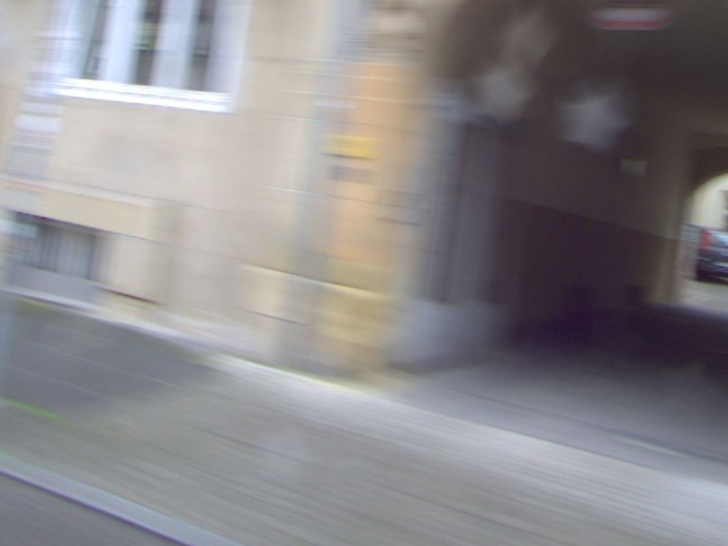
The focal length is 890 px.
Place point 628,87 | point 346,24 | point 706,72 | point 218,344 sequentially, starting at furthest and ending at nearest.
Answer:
point 628,87
point 706,72
point 218,344
point 346,24

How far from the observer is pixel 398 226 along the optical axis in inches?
265

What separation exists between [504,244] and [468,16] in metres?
2.37

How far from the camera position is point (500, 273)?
331 inches

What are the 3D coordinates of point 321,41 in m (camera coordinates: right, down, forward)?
(-0.32, -1.72, 6.79)

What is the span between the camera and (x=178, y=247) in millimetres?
7868

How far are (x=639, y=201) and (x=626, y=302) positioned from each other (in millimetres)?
1641

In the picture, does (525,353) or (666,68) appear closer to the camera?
(525,353)

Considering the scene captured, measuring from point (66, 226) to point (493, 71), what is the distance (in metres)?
4.42

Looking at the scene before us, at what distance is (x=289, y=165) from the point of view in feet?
22.6

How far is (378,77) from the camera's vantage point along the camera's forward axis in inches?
256

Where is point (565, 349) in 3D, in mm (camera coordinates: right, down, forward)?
(2128, 769, 9271)

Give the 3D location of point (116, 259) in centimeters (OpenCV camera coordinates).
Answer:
(-218, -12, 804)

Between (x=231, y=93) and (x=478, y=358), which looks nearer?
(x=231, y=93)

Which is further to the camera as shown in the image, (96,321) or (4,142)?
(4,142)

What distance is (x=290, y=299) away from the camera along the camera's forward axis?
22.4 feet

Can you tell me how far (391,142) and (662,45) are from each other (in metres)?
5.52

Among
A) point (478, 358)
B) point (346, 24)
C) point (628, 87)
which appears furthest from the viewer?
point (628, 87)

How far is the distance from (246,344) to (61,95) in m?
3.37

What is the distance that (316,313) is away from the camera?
6.69m

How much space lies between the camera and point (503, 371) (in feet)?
25.1

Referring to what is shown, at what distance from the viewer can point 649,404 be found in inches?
279

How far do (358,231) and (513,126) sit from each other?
233cm
